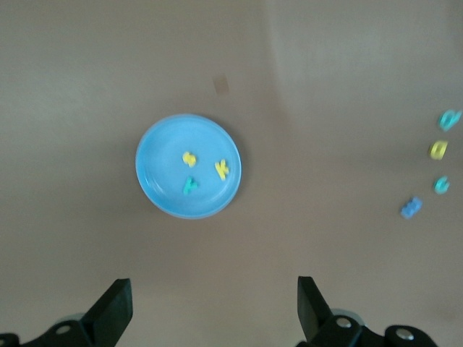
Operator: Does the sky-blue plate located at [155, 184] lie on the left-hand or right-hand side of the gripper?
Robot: left
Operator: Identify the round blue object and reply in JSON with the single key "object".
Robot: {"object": "plate"}
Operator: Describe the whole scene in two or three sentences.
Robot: A round blue plate holding three small colourful pieces, two yellow and one teal, sits on a plain beige-grey surface. Four more small pieces in teal, yellow and blue lie scattered near the right edge. Parts of two black robot arms or grippers reach in from the bottom of the view.
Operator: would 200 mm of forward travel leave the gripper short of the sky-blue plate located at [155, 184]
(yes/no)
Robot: yes
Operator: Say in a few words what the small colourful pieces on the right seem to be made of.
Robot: Probably plastic or foam
